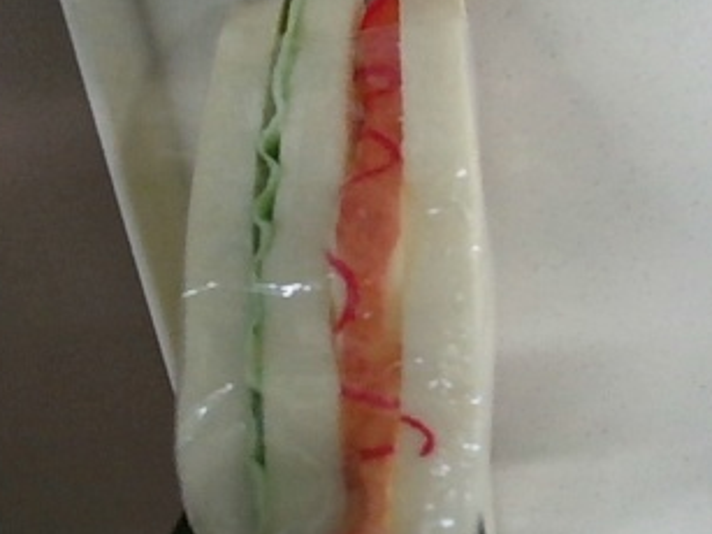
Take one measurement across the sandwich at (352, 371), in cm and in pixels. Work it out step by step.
Actual size ≈ 4.8 cm
Endpoints: (182, 371), (490, 371)
Size in the image = 490 − 182 = 308 px
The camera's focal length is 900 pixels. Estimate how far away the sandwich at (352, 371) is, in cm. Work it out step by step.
Distance = focal length × actual size ÷ size in the image = 900 × 4.8 ÷ 308 = 14.0 cm
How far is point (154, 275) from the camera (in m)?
0.20
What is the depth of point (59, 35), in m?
0.18
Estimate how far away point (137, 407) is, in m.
0.22
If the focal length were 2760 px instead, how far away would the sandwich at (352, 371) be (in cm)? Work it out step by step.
Distance = focal length × actual size ÷ size in the image = 2760 × 4.8 ÷ 308 = 43.0 cm
